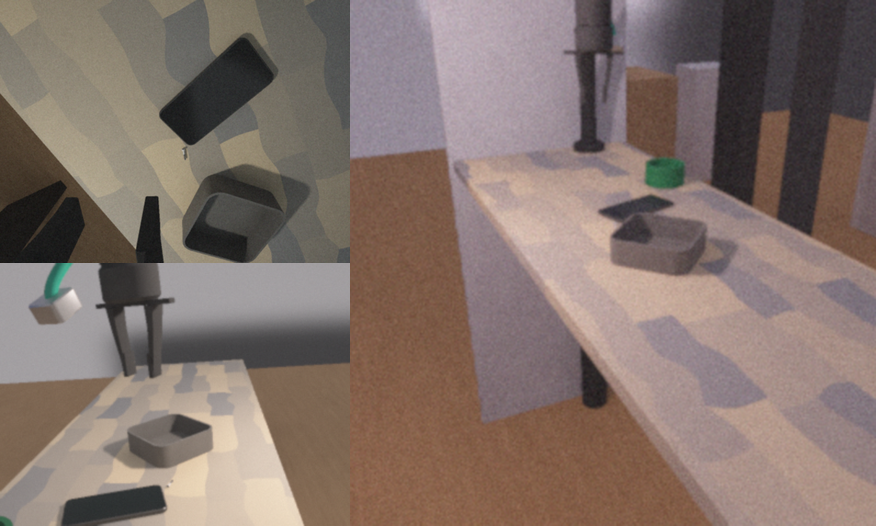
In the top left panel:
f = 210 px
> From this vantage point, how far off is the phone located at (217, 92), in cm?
29.9
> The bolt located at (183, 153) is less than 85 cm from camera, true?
yes
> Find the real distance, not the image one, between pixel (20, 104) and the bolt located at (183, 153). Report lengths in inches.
10.2
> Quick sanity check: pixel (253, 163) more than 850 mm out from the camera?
no
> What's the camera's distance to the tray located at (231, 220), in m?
0.407
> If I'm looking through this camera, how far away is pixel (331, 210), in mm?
397
